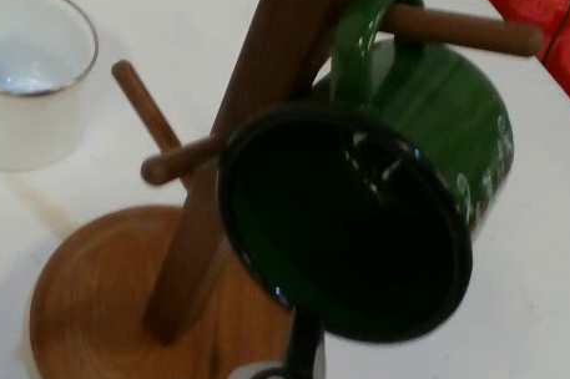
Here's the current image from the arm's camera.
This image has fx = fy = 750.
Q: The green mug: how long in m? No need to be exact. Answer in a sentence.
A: I make the green mug about 0.11 m.
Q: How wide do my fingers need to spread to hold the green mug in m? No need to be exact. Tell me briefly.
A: Approximately 0.07 m.
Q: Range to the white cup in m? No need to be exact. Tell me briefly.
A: 0.48 m, roughly.
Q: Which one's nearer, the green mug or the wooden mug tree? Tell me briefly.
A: The green mug, by the look of it.
